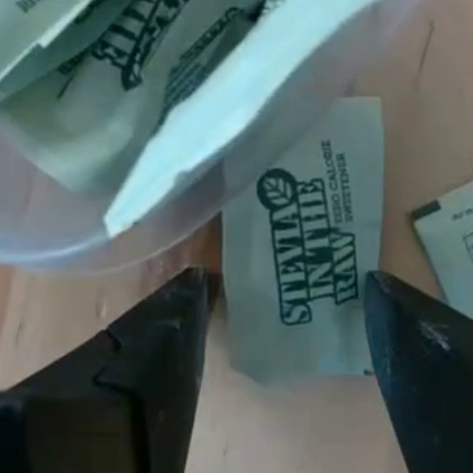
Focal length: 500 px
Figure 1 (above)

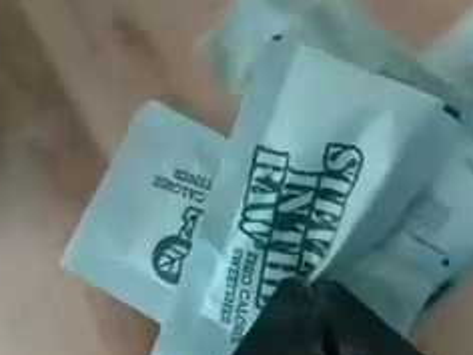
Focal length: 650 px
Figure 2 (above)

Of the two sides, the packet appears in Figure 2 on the left.
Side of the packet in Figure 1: right.
